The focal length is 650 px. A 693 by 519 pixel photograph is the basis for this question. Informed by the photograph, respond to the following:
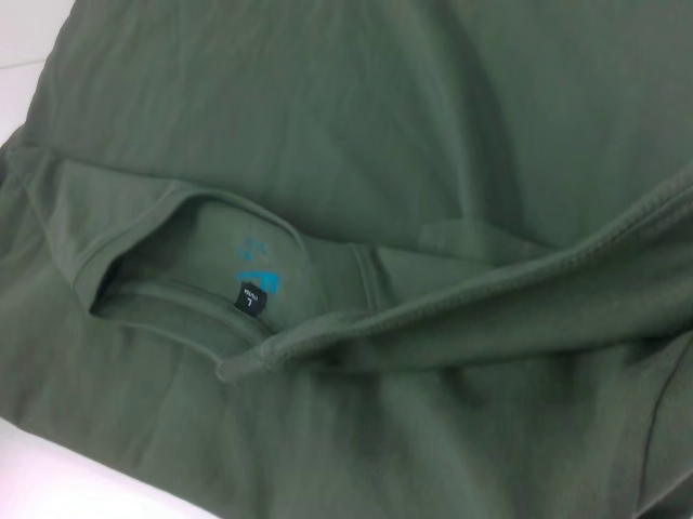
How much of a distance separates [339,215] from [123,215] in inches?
6.07

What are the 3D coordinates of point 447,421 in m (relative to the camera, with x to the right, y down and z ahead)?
(0.037, 0.062, 0.256)

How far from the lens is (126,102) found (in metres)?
0.455

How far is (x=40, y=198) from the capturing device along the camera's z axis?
450mm

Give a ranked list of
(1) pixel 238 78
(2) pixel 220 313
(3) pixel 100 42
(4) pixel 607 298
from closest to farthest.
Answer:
(4) pixel 607 298
(2) pixel 220 313
(1) pixel 238 78
(3) pixel 100 42

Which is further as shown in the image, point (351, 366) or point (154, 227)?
point (154, 227)

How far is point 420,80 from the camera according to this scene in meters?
0.337

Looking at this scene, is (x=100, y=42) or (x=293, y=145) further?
(x=100, y=42)

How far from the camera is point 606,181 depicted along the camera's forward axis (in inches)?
10.61

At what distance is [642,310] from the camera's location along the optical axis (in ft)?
0.786

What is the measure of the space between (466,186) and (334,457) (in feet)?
0.437

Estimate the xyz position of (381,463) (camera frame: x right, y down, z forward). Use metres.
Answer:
(0.012, 0.081, 0.264)

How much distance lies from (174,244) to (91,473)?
127 millimetres

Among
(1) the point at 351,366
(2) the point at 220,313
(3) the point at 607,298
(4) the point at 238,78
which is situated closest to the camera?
(3) the point at 607,298

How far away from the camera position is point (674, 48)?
27.8cm

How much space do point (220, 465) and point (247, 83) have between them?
226 mm

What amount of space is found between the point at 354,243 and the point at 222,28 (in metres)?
0.206

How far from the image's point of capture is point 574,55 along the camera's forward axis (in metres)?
0.299

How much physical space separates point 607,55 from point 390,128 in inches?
4.15

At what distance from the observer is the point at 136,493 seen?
0.321 m

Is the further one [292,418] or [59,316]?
[59,316]

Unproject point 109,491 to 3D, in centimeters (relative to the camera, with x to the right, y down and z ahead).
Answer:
(-12.1, 11.4, 32.9)

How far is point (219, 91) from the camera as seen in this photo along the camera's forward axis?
412 mm
